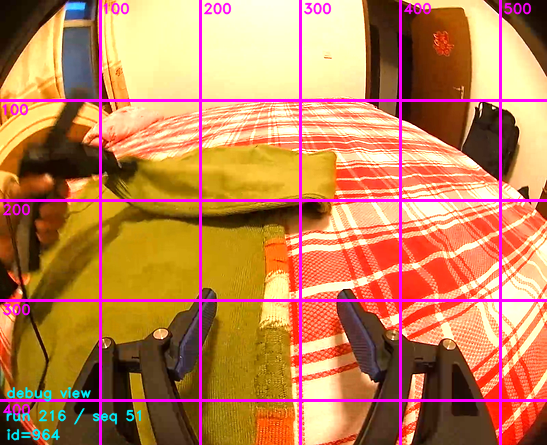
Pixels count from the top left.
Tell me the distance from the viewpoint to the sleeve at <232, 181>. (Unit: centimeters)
21.7 cm
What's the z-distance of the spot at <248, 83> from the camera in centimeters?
159.1 cm
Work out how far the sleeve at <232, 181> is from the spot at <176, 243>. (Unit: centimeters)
8.7 cm
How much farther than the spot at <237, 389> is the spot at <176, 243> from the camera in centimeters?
9.1 cm
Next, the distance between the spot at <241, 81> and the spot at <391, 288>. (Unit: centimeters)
210.0 cm
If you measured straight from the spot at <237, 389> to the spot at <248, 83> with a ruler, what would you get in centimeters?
214.3 cm
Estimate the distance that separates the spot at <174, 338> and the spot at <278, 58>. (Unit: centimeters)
220.1 cm
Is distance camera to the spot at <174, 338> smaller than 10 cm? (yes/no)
yes
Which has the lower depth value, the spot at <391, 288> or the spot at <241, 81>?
the spot at <391, 288>
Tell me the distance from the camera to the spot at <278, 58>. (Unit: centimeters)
145.5 cm
